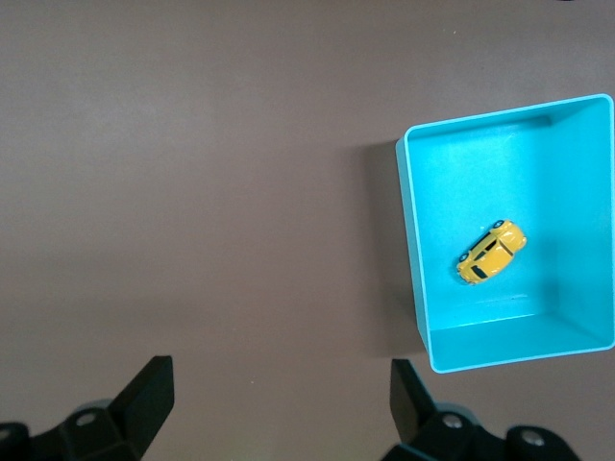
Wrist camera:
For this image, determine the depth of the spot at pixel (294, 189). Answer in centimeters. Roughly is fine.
55 cm.
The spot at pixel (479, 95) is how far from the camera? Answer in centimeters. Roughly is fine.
52 cm.
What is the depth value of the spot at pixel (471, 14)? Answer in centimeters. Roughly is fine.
50 cm.
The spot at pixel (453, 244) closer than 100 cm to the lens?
Yes.
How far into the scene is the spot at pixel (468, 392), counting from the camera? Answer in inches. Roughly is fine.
24 in.
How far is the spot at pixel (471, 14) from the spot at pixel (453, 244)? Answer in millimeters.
321 mm.
